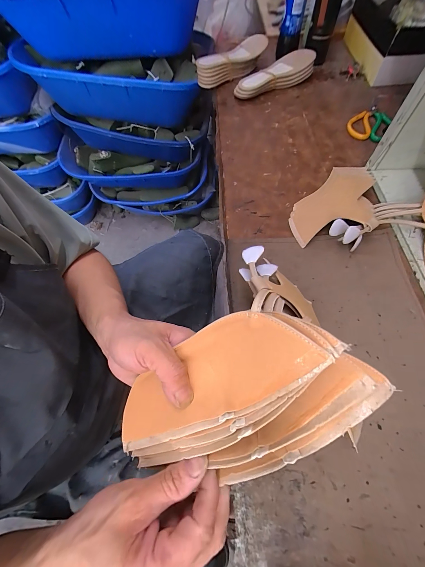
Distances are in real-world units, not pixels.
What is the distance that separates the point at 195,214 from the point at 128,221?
1.364 ft

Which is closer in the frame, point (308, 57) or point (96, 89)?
point (308, 57)

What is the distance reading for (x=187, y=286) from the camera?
55.5 cm

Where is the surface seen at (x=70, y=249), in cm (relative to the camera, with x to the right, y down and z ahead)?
(-19.6, -4.7, 32.4)

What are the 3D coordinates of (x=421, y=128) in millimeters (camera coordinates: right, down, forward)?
(347, -257, 388)

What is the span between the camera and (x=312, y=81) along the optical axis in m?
0.64

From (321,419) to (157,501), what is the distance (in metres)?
0.13

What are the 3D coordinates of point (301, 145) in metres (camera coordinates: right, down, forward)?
(0.205, -0.316, 0.538)

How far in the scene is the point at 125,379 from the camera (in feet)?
0.76

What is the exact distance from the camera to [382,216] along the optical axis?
0.40 metres

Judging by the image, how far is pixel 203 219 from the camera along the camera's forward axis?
1.35 metres

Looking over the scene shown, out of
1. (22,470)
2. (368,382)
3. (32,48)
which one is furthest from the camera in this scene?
(32,48)

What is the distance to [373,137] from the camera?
1.710ft

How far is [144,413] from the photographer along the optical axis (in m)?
0.21

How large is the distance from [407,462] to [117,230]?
1.46 m

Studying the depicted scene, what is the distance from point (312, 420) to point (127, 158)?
1.16m

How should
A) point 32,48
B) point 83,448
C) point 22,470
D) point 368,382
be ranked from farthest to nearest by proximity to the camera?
point 32,48 > point 83,448 > point 22,470 > point 368,382

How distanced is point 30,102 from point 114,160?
12.19 inches

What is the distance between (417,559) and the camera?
9.35 inches

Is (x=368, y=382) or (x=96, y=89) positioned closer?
(x=368, y=382)

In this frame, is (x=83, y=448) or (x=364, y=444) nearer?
(x=364, y=444)

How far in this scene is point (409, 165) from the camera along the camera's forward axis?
448 millimetres

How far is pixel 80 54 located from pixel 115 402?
95.7 cm
